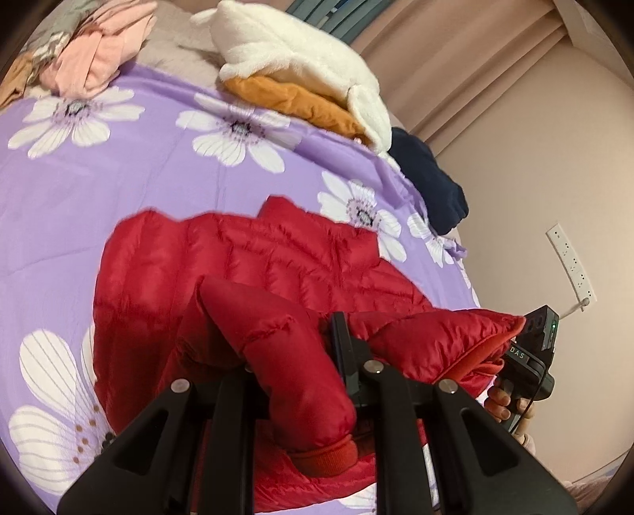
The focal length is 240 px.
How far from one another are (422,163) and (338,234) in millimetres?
423

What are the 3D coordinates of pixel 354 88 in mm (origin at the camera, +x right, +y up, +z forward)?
(83, 389, 454)

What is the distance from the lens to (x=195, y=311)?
0.094 meters

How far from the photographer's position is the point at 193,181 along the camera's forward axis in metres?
0.279

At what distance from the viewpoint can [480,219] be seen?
108.9 centimetres

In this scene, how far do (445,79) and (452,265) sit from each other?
1.131m

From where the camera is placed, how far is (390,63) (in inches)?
36.40

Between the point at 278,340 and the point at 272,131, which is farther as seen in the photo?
the point at 272,131

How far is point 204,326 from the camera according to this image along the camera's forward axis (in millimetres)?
92

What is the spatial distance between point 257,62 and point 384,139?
388mm

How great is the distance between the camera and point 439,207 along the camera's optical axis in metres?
0.615

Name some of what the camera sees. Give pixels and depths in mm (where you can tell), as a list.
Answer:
- orange garment [297, 99]: 398 mm
- red quilted puffer jacket [245, 261]: 204 mm
- white fleece [301, 59]: 355 mm
- power strip [570, 261]
- navy garment [428, 178]: 605 mm
- purple flowered bedspread [119, 178]: 206 mm

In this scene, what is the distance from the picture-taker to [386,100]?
3.647 ft

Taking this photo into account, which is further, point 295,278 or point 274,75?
point 274,75

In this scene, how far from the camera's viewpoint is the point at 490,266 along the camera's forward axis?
990 millimetres

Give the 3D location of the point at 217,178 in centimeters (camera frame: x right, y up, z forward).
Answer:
(-14.1, 11.2, 30.8)

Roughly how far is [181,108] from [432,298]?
2.090 ft
